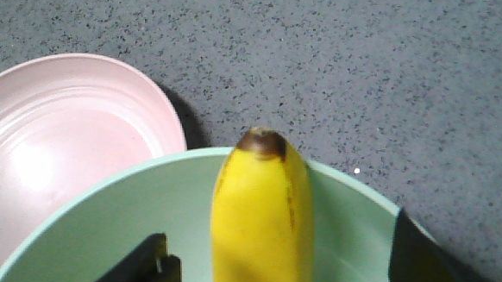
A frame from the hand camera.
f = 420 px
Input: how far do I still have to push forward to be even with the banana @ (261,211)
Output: Around 24mm
